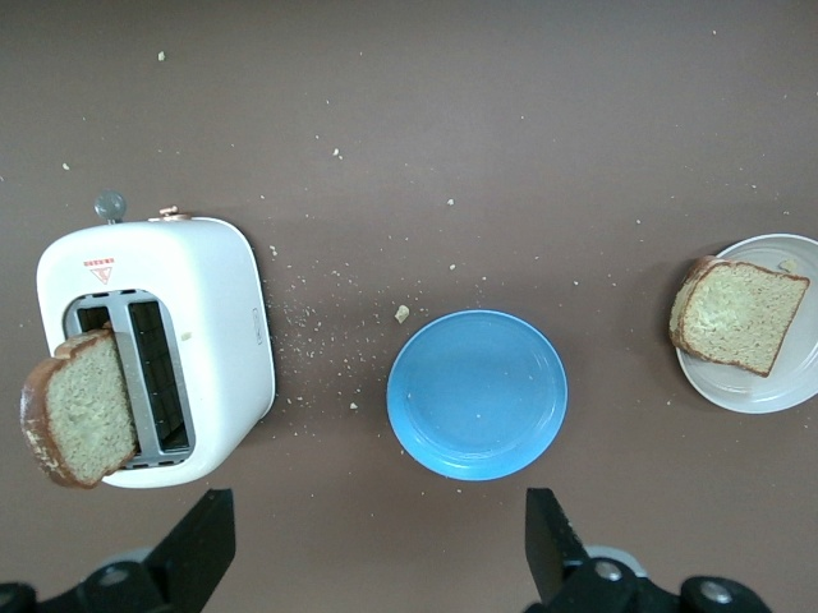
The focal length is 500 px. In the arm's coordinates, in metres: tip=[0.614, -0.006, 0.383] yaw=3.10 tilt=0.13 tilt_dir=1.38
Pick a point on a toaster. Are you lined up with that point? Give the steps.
Toaster: pixel (169, 280)
Spot straight below the gripper: (410, 293)
Offset right in the picture ≈ -0.182 m
Offset up in the picture ≈ 0.042 m
Picture right, in the arm's axes = (cos(yaw), sin(yaw)) = (cos(3.10), sin(3.10)) = (-0.999, 0.042)
Picture up, in the arm's axes = (-sin(yaw), cos(yaw)) = (-0.042, -0.999)
Move = offset right × picture right + offset up × picture up = -0.182 × (-0.999, 0.042) + 0.042 × (-0.042, -0.999) = (0.180, -0.050) m
Target = tip + move = (0.614, -0.006) + (0.180, -0.050) = (0.794, -0.056) m
Length of the move = √(0.180² + (-0.050)²) = 0.187 m
Lined up (within 0.02 m)? 0.187 ≥ 0.02, so no
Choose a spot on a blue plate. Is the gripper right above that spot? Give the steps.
Blue plate: pixel (478, 386)
Spot straight below the gripper: (410, 293)
Offset right in the picture ≈ 0.074 m
Offset up in the picture ≈ -0.106 m
Picture right, in the arm's axes = (cos(yaw), sin(yaw)) = (cos(3.10), sin(3.10)) = (-0.999, 0.042)
Picture up, in the arm's axes = (-sin(yaw), cos(yaw)) = (-0.042, -0.999)
Move = offset right × picture right + offset up × picture up = 0.074 × (-0.999, 0.042) + (-0.106) × (-0.042, -0.999) = (-0.069, 0.109) m
Target = tip + move = (0.614, -0.006) + (-0.069, 0.109) = (0.545, 0.103) m
Length of the move = √((-0.069)² + 0.109²) = 0.129 m
Lined up (within 0.02 m)? 0.129 ≥ 0.02, so no
